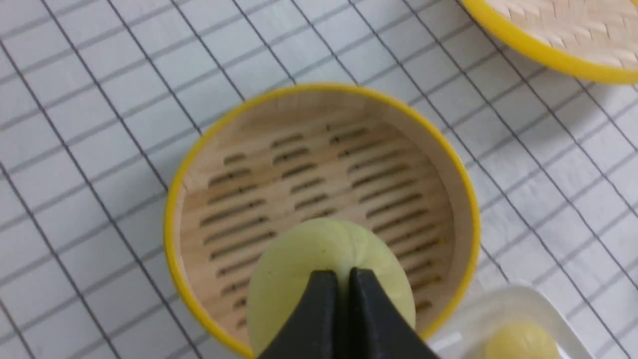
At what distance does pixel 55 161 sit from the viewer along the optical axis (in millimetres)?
355

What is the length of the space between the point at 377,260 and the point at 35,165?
33.2 cm

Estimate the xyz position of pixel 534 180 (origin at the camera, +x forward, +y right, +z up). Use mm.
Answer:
(413, 193, 4)

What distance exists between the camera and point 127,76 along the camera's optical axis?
38.4cm

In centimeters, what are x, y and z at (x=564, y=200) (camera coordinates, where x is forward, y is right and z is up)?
(41.2, 22.0, -1.4)

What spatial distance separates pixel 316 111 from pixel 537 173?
0.22 meters

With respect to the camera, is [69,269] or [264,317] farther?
[69,269]

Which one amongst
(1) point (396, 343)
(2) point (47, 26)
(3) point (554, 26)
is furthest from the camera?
(3) point (554, 26)

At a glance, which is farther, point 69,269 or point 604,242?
point 604,242

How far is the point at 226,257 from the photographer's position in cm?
32.3

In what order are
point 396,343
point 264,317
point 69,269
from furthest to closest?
point 69,269 → point 264,317 → point 396,343

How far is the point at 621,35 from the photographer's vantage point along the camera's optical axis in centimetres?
44.2

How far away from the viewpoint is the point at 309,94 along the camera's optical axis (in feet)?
1.09

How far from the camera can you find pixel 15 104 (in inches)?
14.27

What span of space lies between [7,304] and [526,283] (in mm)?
403

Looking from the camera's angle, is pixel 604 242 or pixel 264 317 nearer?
pixel 264 317

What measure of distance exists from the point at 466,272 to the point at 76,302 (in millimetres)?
280

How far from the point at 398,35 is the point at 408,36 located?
1.0cm

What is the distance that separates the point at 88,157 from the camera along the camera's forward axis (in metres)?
0.36

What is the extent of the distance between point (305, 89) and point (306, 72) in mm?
89

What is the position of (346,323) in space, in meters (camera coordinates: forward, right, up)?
(0.105, 0.006, -0.032)

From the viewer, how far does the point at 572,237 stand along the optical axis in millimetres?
403

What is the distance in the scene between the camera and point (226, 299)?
31.2cm
